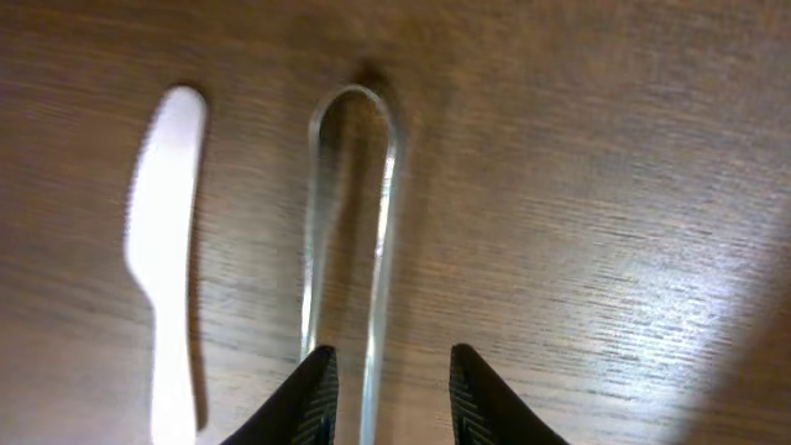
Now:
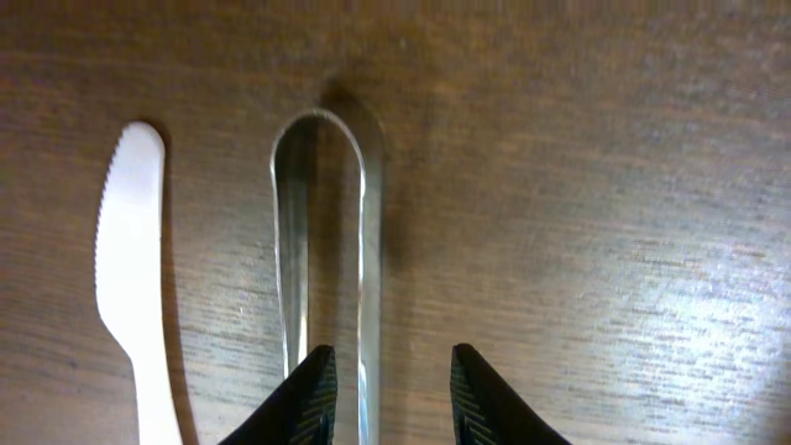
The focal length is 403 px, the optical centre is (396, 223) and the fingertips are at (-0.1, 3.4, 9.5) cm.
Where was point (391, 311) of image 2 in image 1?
[396, 270]
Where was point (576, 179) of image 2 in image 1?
[563, 161]
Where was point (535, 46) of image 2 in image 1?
[538, 44]
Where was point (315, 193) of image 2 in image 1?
[339, 159]
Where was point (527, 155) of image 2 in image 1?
[524, 137]
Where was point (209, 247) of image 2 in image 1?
[236, 205]
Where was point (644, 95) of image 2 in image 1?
[625, 93]
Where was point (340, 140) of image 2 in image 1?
[368, 114]
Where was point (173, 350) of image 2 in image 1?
[191, 300]
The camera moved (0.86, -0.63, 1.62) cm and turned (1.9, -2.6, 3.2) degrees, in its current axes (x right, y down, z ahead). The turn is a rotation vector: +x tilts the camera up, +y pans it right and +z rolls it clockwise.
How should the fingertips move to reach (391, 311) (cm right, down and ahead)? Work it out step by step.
Match in image 1: (396, 270)
Lens distortion: small
With the camera's turn undone = (396, 270) rotated by (-1.9, 2.6, -3.2) degrees = (417, 283)
Parallax in y = 283 - 311 = -28 px
Pixels from centre = 283 - 223 = 60 px
Depth = (focal length * move down - pixels from centre * move ahead) / parallax = (403 * (-0.63) - 60 * 1.62) / (-28) = (-253.89 - 97.2) / (-28) = -351.09 / (-28) = 12.5 cm
Right of the camera = (x - centre x) * depth / focal length = (391 - 396) * 12.5 / 403 = -0.2 cm
Down from the camera = (y - centre y) * depth / focal length = (311 - 223) * 12.5 / 403 = 2.7 cm
Offset = (right, down, depth) - fingertips = (-0.2, 2.7, 12.5) - (-0.1, 3.4, 9.5) = (-0.1, -0.7, 3.0) cm
Would closing now pinch that exact spot? no
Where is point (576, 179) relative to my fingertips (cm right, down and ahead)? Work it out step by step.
Match in image 1: (563, 161)
Lens distortion: small
With the camera's turn undone = (563, 161) rotated by (-1.9, 2.6, -3.2) degrees = (581, 164)
Parallax in y = 164 - 179 = -15 px
Pixels from centre = 164 - 223 = -59 px
Depth = (focal length * move down - pixels from centre * move ahead) / parallax = (403 * (-0.63) - (-59) * 1.62) / (-15) = (-253.89 - (-95.58)) / (-15) = -158.31 / (-15) = 10.6 cm
Right of the camera = (x - centre x) * depth / focal length = (576 - 396) * 10.6 / 403 = 4.7 cm
Down from the camera = (y - centre y) * depth / focal length = (179 - 223) * 10.6 / 403 = -1.2 cm
Offset = (right, down, depth) - fingertips = (4.7, -1.2, 10.6) - (-0.1, 3.4, 9.5) = (4.8, -4.6, 1.1) cm
Would closing now pinch that exact spot? no
